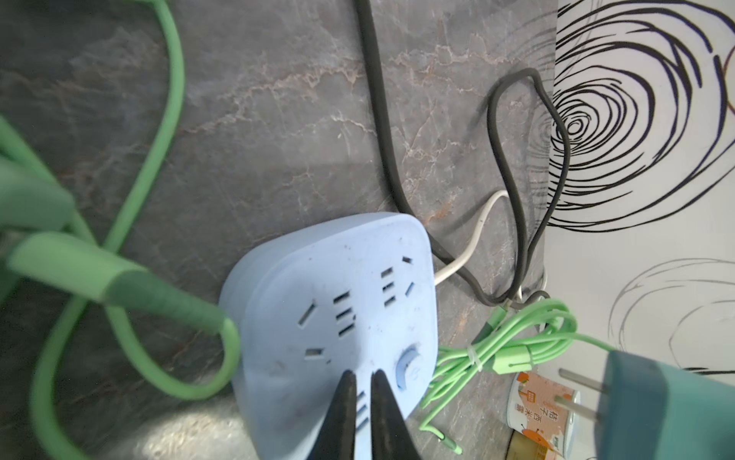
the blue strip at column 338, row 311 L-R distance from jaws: Left 10 mm
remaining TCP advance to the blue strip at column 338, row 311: 9 mm
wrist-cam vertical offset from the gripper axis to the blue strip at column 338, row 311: Up 22 mm
